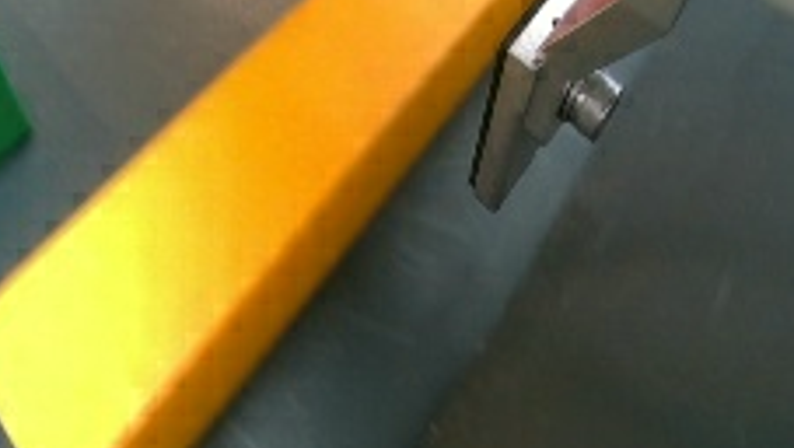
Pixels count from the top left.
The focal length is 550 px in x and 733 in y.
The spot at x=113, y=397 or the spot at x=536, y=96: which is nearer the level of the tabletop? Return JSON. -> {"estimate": "spot at x=113, y=397"}
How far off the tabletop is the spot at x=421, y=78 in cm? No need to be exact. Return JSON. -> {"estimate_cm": 4}
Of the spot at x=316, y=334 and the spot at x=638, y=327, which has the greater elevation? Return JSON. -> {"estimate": "spot at x=638, y=327"}
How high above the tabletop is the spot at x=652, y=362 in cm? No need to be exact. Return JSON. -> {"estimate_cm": 4}
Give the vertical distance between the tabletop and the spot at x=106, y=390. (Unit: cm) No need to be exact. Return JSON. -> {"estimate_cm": 4}
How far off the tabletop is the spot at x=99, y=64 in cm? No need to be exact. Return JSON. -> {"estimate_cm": 0}
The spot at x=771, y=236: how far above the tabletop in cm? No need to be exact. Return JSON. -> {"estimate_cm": 5}
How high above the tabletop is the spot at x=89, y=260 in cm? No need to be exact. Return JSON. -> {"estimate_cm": 4}
